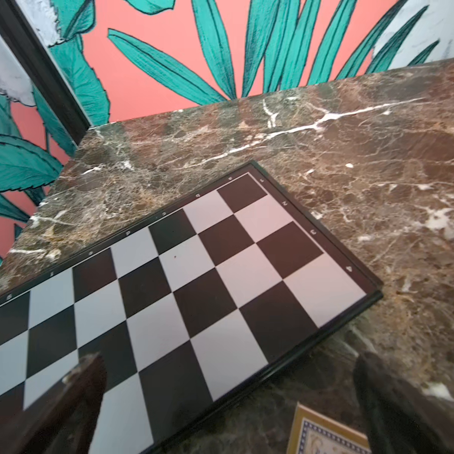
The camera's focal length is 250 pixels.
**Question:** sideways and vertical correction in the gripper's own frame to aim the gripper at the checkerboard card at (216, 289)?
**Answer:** Left by 6 millimeters; down by 20 millimeters

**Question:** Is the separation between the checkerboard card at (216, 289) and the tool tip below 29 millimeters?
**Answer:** No

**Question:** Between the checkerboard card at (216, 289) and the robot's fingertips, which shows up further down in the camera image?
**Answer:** The robot's fingertips

